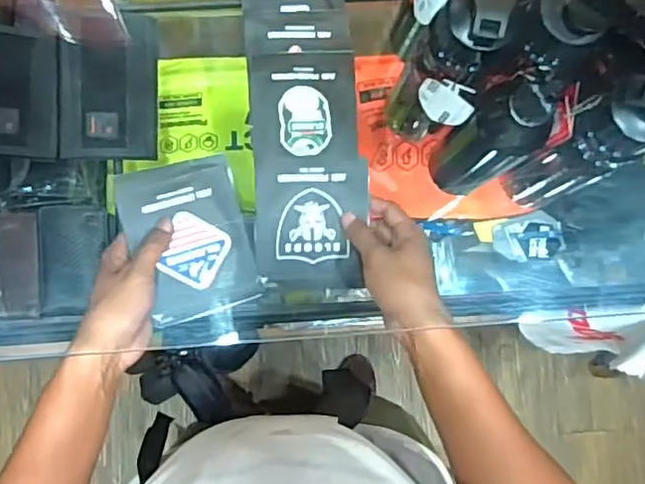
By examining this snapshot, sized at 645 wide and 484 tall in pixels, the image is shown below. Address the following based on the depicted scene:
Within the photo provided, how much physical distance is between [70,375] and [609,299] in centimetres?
95.3

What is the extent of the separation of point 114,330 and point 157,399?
1.562ft

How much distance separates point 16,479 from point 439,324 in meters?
0.359

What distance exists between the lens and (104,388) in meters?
0.494

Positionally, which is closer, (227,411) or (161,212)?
(161,212)

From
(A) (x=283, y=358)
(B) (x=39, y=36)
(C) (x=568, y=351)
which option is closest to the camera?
(B) (x=39, y=36)

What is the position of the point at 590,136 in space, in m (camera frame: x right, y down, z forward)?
(0.213, -0.083, 0.509)

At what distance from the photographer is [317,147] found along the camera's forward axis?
0.646m

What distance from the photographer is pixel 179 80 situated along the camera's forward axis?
756 mm

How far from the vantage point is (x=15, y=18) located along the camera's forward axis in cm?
60.4

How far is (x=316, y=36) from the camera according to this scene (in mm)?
661

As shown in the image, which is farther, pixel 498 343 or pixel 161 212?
pixel 498 343

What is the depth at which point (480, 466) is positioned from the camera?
1.578 ft

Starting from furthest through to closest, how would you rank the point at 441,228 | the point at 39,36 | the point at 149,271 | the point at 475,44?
the point at 441,228 > the point at 39,36 > the point at 149,271 > the point at 475,44

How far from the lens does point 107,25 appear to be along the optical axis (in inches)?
24.10

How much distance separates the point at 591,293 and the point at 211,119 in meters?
0.771

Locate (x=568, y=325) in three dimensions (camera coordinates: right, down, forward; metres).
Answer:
(0.482, 0.166, 1.219)

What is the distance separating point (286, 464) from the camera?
0.415 meters

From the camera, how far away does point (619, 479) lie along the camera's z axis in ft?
5.037

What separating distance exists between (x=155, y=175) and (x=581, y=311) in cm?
89.3

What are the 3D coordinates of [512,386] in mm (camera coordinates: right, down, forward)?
(475, 364, 1540)

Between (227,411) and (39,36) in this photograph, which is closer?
(39,36)

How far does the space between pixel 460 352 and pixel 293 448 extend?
163 millimetres
